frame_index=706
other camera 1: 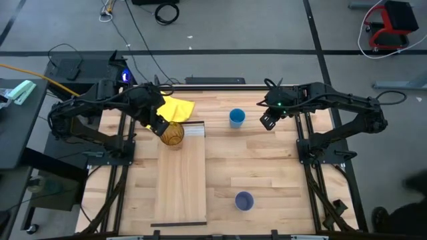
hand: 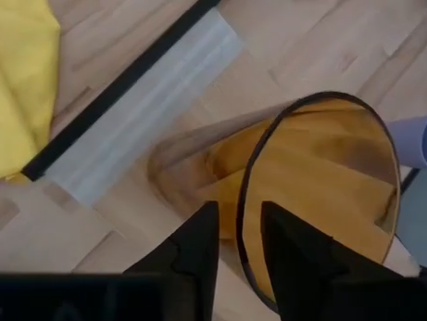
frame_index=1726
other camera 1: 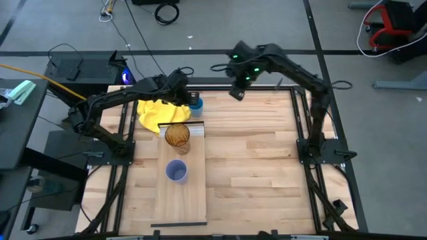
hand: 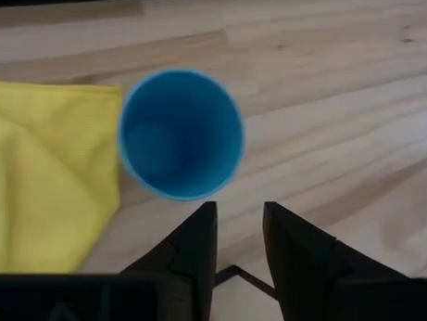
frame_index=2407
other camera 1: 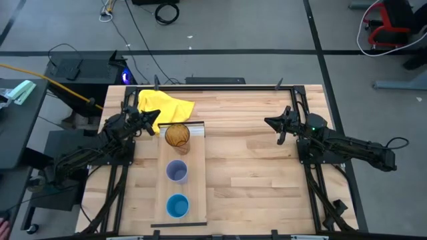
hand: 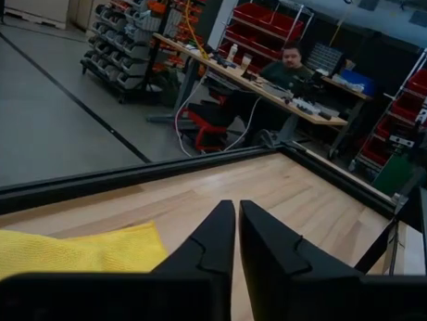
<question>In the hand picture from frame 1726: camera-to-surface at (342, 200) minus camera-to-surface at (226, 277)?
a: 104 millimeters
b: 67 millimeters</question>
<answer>b</answer>
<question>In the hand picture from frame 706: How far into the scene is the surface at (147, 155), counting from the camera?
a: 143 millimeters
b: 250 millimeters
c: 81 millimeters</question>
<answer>b</answer>
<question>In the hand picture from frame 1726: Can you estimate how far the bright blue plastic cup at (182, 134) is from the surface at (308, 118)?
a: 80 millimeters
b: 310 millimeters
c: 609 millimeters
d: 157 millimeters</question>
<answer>d</answer>
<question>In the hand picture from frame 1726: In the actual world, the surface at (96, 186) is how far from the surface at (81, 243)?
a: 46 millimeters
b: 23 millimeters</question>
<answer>a</answer>
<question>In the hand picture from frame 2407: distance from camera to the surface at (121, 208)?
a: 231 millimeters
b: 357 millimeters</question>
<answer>b</answer>
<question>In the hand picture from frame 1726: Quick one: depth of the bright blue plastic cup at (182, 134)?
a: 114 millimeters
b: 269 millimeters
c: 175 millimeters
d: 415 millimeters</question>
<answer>b</answer>
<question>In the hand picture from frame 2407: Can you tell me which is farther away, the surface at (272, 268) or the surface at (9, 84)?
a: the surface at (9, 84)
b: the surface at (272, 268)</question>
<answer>a</answer>
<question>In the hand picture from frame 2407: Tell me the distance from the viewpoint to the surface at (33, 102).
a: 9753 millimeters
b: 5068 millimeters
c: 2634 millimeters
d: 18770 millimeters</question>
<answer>c</answer>
